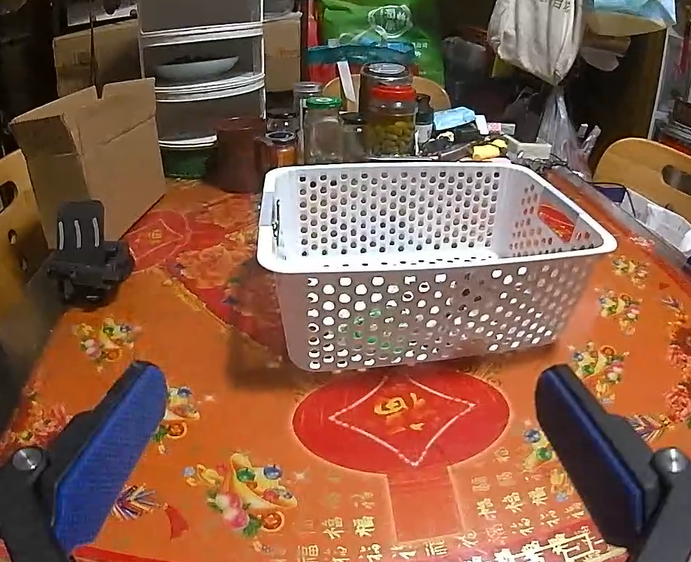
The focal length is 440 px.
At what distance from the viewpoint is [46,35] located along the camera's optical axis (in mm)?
880

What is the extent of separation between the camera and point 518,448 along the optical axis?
31.2 centimetres

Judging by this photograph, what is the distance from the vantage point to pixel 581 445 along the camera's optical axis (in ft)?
0.273

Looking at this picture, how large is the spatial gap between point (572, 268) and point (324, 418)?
23.7cm

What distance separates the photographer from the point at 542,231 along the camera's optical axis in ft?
1.454

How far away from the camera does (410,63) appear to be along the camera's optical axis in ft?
3.820

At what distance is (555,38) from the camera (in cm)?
83.9

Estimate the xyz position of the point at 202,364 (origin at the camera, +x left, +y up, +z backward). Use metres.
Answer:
(0.131, -0.078, -0.384)

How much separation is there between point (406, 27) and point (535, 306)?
1.081 meters

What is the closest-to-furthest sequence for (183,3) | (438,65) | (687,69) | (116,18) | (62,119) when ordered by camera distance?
(62,119)
(183,3)
(116,18)
(438,65)
(687,69)

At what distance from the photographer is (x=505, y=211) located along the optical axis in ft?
1.652

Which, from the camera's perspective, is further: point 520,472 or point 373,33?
point 373,33

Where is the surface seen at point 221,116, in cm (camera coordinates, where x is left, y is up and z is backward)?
(21.8, 28.5, -70.6)

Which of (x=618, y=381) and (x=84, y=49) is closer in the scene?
(x=618, y=381)

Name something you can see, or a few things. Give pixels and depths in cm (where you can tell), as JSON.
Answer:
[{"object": "white basket", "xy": [420, 258]}, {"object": "counter", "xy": [434, 499], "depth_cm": 28.0}]

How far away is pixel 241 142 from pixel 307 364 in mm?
429

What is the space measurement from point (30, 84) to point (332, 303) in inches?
45.55

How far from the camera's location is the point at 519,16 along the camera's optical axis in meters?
0.858
